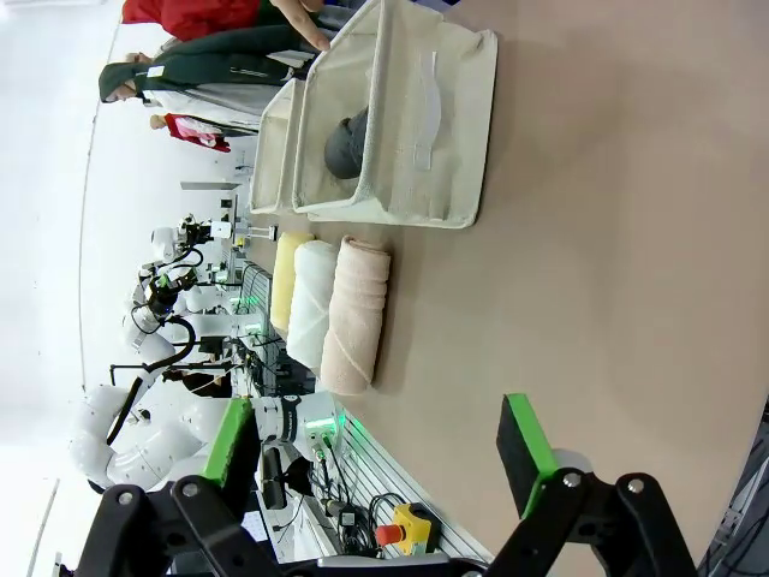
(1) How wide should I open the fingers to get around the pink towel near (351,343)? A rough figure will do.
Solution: Around 72 millimeters
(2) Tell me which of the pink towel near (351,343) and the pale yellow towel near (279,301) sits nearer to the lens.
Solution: The pink towel
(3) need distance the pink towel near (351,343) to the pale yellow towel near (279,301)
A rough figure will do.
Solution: Around 382 millimeters
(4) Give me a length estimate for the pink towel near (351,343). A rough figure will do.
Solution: Around 206 millimeters
